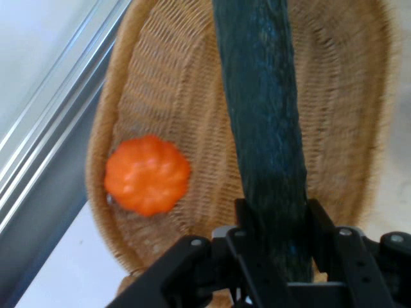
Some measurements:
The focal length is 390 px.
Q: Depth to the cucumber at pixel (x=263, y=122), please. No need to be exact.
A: Approx. 0.15 m.
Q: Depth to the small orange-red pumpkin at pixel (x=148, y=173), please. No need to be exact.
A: Approx. 0.37 m.
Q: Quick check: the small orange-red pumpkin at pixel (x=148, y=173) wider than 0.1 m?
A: No.
